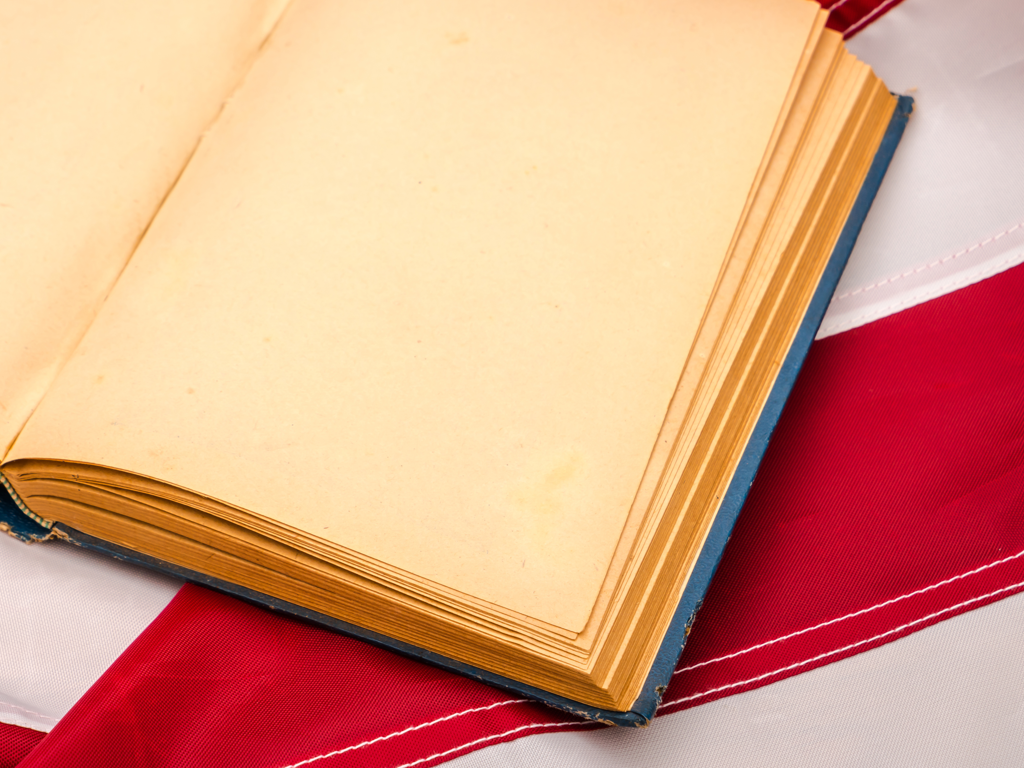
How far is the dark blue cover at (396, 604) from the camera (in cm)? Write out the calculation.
Endpoints: (79, 542), (912, 99)
Actual span ≈ 21.3 cm
Span in the image = √((912 − 79)² + (542 − 99)²) = 943 px
Focal length ≈ 2880 px
Depth = focal length × actual span ÷ span in the image = 2880 × 21.3 ÷ 943 = 65.1 cm
